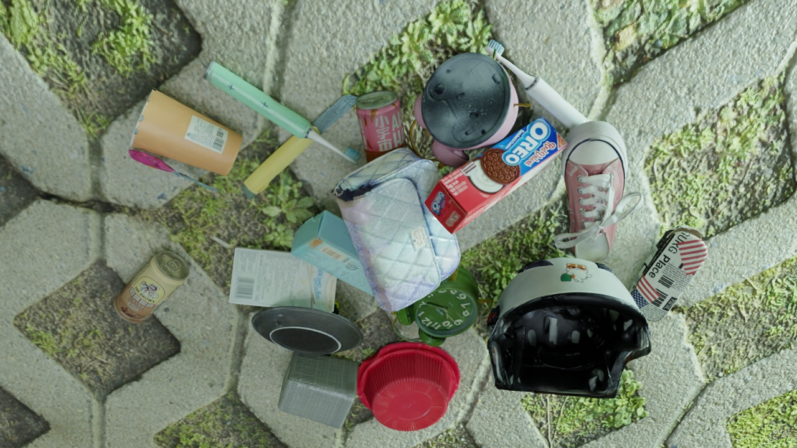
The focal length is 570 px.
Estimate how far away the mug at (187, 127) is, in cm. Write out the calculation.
Edge pixels: (139, 117), (236, 157)
Actual size across the line of sight ≈ 13.5 cm
Size in pixels = √((236 - 139)² + (157 - 117)²) = 105 px
Distance from the camera = focal length × actual size / size in pixels = 570 × 13.5 / 105 = 73.3 cm
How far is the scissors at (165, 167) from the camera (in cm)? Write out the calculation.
Edge pixels: (128, 152), (218, 190)
Actual size across the line of sight ≈ 12.8 cm
Size in pixels = √((218 - 128)² + (190 - 152)²) = 98 px
Distance from the camera = focal length × actual size / size in pixels = 570 × 12.8 / 98 = 74.4 cm
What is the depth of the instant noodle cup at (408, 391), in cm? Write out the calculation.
Edge pixels: (356, 385), (458, 385)
Actual size across the line of sight ≈ 18.0 cm
Size in pixels = 458 - 356 = 102 px
Distance from the camera = focal length × actual size / size in pixels = 570 × 18.0 / 102 = 100.6 cm
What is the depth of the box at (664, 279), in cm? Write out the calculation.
Edge pixels: (696, 229), (640, 310)
Actual size across the line of sight ≈ 15.5 cm
Size in pixels = √((696 - 640)² + (310 - 229)²) = 98 px
Distance from the camera = focal length × actual size / size in pixels = 570 × 15.5 / 98 = 90.2 cm
